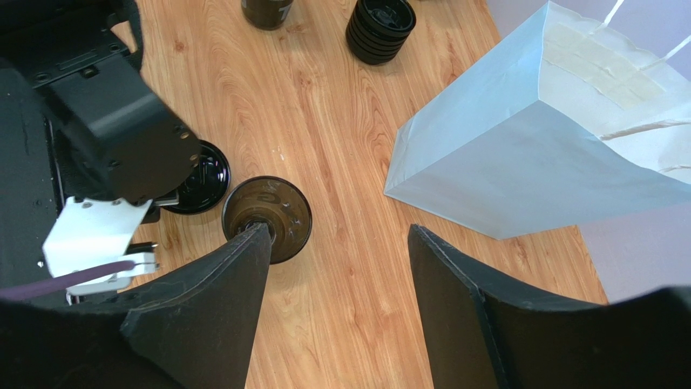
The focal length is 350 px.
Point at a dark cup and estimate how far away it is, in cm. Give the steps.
Position in the image: (380, 27)
Edge pixels: (346, 32), (410, 32)
Span in the image = 410 - 346 = 64 px
Real span ≈ 9.5 cm
Depth = focal length · real span / span in the image = 350 · 9.5 / 64 = 52.0 cm
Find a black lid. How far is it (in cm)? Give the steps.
Position in the image: (202, 189)
Edge pixels: (187, 214), (221, 152)
Span in the image = √((221 - 187)² + (214 - 152)²) = 71 px
Real span ≈ 8.2 cm
Depth = focal length · real span / span in the image = 350 · 8.2 / 71 = 40.4 cm
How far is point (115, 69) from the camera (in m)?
0.180
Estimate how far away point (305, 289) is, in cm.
43.2
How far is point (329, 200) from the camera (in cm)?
47.3
